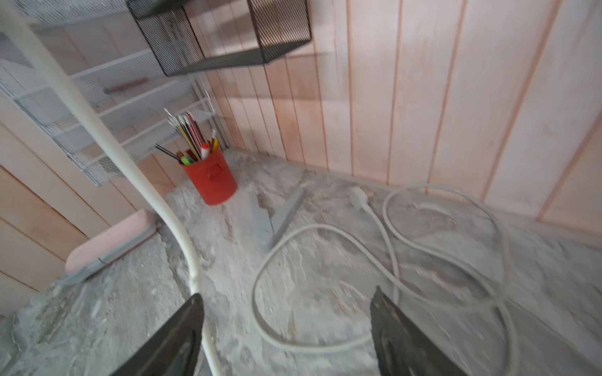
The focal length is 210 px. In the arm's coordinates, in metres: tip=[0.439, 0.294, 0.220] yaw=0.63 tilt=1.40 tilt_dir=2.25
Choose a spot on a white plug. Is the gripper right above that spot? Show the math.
White plug: pixel (357, 196)
Where the gripper would land: below the picture
Gap right in the picture ≈ 0.079 m
Gap up in the picture ≈ 0.238 m
Picture right, in the arm's axes = (cos(yaw), sin(yaw)) = (cos(0.63), sin(0.63)) = (0.808, 0.589)
Picture up, in the arm's axes = (-sin(yaw), cos(yaw)) = (-0.589, 0.808)
Move = gap right × picture right + gap up × picture up = 0.079 × (0.808, 0.589) + 0.238 × (-0.589, 0.808) = (-0.076, 0.239) m
Goal = tip + move = (0.439, 0.294) + (-0.076, 0.239) = (0.363, 0.533) m
Length of the move = √((-0.076)² + 0.239²) = 0.251 m
Lined up (within 0.02 m)? 0.251 ≥ 0.02, so no
